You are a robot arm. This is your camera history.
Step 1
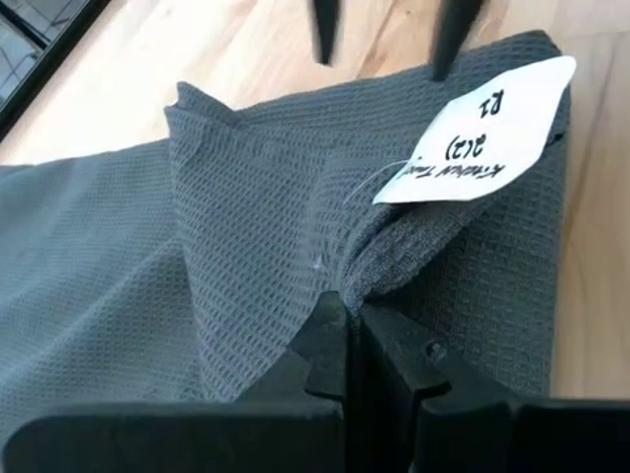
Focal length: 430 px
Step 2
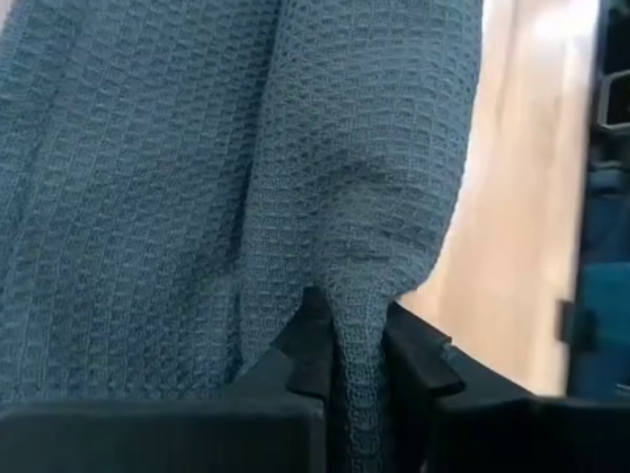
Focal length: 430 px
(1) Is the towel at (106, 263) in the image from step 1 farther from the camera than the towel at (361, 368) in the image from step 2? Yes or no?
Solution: Yes.
